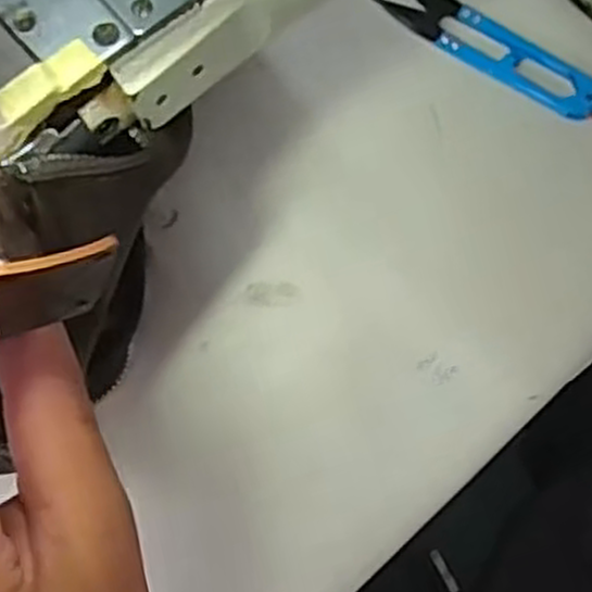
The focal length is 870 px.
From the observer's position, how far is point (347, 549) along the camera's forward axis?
1.043 feet

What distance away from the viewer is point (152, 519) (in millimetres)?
318

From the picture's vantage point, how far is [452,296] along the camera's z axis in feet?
1.11

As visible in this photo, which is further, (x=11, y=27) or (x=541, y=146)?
(x=541, y=146)

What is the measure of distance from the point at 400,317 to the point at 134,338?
0.337 feet

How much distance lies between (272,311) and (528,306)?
0.329 feet

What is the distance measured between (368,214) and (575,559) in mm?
259

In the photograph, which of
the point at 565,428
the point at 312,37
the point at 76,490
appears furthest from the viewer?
the point at 565,428

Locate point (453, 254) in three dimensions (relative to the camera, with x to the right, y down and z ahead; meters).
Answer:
(0.063, -0.016, 0.341)

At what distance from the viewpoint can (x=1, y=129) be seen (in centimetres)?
21.2

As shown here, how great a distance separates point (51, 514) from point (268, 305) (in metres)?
0.15

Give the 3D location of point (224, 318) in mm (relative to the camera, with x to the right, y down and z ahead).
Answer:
(-28, 9, 340)

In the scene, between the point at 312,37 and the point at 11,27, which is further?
the point at 312,37

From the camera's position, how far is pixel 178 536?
12.53 inches

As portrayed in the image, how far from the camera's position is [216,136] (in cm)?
35.6

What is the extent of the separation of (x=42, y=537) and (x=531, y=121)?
9.44 inches

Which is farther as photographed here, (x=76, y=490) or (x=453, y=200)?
(x=453, y=200)

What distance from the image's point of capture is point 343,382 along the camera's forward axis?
33.1 cm

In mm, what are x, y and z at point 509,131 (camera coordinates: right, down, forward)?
(85, -65, 342)

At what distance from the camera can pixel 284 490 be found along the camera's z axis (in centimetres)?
32.4

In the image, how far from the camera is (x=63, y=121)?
225mm

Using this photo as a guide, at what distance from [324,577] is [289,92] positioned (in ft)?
0.63

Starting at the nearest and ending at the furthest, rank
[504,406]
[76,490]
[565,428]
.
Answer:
[76,490] < [504,406] < [565,428]
